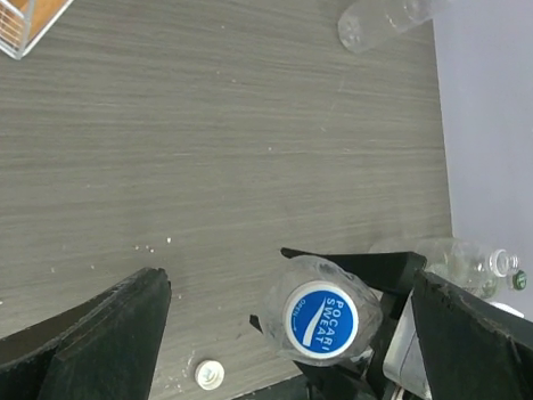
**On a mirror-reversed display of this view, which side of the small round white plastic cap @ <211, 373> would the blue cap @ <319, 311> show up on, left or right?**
left

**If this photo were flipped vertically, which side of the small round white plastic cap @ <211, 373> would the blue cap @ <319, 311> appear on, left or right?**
right

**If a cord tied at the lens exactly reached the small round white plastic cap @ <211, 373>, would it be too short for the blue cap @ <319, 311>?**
no

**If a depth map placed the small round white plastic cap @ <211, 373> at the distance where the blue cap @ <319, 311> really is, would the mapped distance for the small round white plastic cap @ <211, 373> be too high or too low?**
too low

